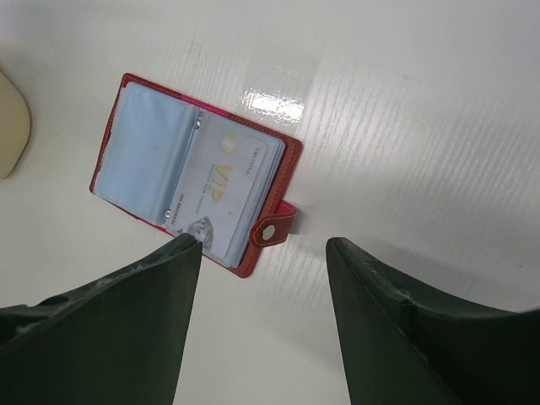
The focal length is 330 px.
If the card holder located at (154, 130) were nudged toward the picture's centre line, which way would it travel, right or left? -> right
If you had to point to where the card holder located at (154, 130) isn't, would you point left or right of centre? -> right
